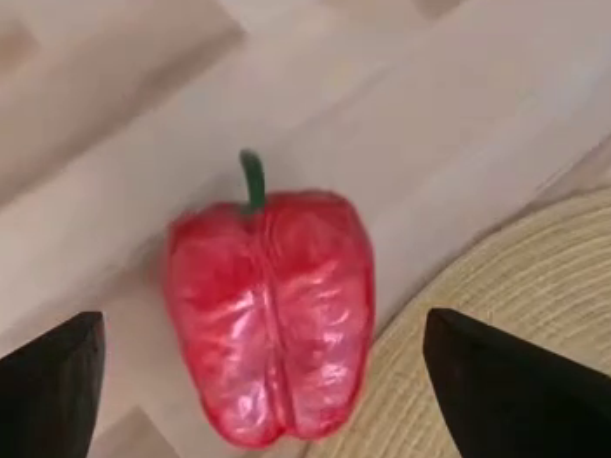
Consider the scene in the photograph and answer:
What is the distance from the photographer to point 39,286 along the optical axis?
7.63 inches

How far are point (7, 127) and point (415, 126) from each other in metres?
0.161

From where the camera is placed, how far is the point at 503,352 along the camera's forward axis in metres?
0.088

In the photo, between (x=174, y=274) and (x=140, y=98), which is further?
(x=140, y=98)

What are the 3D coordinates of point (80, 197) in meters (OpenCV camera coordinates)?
(-0.084, -0.012, 0.201)

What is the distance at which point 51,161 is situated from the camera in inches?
7.84

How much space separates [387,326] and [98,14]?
0.546 ft

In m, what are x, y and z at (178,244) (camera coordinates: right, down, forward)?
(-0.041, 0.005, 0.176)

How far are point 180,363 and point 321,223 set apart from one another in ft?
0.251

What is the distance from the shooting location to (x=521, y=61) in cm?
25.9

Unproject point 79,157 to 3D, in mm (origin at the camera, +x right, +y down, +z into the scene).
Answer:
(-85, -27, 202)

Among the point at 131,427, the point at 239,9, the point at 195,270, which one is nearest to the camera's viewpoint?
the point at 195,270

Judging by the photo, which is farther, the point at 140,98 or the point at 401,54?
the point at 401,54

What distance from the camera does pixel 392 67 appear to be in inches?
9.55

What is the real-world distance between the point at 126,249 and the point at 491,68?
6.76 inches

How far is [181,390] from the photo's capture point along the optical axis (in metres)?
0.202

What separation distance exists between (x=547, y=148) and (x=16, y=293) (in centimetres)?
22.3

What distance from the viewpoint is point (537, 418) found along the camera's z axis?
7.9 cm

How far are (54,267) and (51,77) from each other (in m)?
0.072

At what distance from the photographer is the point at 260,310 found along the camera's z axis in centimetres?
16.9

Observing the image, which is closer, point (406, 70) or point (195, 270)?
point (195, 270)

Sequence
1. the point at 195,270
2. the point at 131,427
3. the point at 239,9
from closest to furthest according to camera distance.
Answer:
the point at 195,270
the point at 131,427
the point at 239,9

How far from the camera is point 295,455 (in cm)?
21.0
